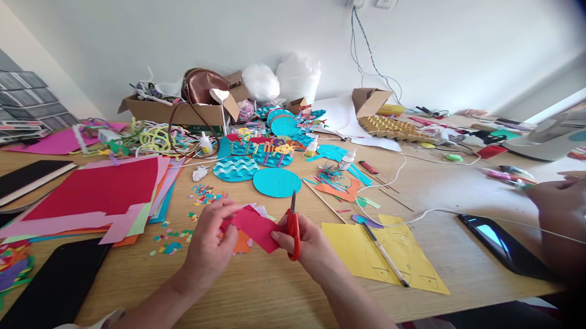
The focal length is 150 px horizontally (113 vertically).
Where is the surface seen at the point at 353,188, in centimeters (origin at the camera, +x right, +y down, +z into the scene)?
(17.3, 9.5, 48.6)

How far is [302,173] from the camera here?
1.629 feet

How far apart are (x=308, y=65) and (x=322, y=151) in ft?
2.069

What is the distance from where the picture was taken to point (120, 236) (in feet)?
0.730

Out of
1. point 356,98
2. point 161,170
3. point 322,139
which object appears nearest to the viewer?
point 161,170

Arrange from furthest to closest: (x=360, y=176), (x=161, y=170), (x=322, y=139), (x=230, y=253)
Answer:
(x=322, y=139), (x=360, y=176), (x=161, y=170), (x=230, y=253)

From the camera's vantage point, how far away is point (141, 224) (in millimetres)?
246

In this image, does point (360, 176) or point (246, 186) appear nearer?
point (246, 186)

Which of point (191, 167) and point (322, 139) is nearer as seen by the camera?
point (191, 167)

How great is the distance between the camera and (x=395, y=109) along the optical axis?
127.0 cm

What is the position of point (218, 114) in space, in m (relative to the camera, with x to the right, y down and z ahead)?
(-0.266, -0.238, 0.483)

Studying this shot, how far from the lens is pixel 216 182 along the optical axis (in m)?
0.389

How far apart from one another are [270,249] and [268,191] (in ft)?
0.652

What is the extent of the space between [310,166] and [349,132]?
0.437 m

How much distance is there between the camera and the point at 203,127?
0.569 meters

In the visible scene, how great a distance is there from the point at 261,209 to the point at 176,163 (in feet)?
1.074

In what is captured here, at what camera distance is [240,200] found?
1.173 ft

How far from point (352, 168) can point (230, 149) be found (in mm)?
439

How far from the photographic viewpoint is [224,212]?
0.608 feet

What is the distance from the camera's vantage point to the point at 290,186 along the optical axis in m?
0.431

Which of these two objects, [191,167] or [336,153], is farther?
[336,153]

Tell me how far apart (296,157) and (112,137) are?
63.5cm

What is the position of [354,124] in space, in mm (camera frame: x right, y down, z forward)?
(344, -301, 925)
